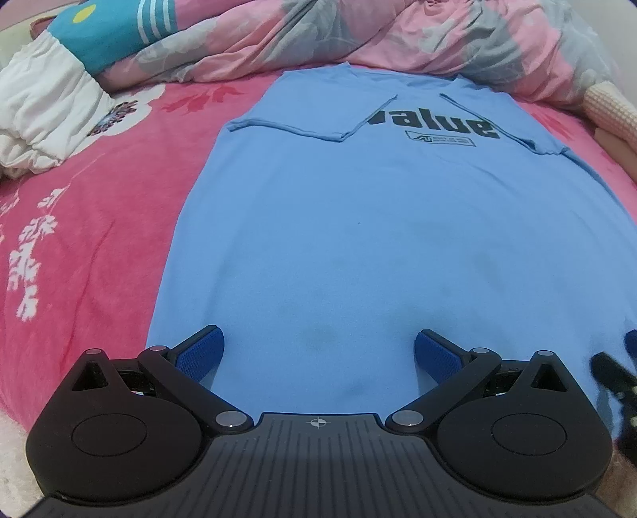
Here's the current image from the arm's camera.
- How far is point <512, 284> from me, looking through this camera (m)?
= 0.158
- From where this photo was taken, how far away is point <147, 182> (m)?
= 0.230
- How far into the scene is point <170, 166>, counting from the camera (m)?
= 0.246
